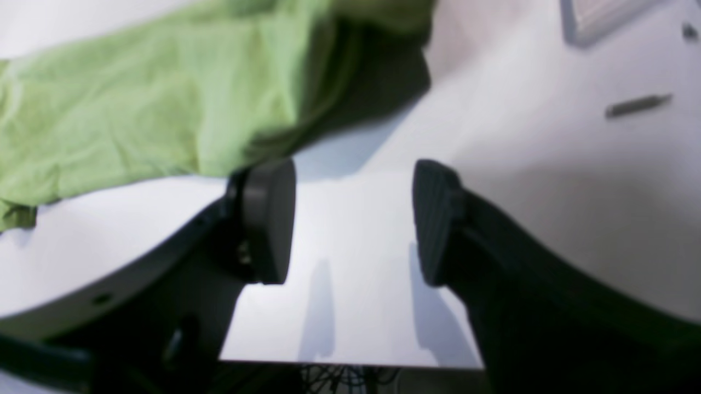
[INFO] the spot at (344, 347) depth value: 18 centimeters
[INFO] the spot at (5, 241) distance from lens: 34 centimeters
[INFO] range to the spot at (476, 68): 17 centimeters
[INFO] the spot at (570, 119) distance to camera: 15 centimeters
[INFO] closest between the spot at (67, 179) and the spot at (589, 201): The spot at (589, 201)
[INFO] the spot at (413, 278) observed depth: 17 centimeters
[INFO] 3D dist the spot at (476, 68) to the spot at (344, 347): 18 centimeters
